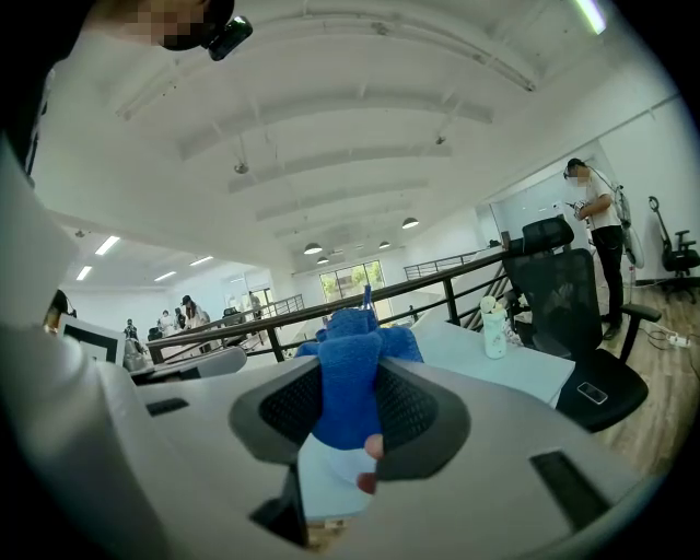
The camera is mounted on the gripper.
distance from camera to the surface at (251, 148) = 2.19 m.
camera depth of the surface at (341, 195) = 4.60 m.
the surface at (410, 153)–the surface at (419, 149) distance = 0.29 m.
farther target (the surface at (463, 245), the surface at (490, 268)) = The surface at (463, 245).
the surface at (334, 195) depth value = 4.55 m.
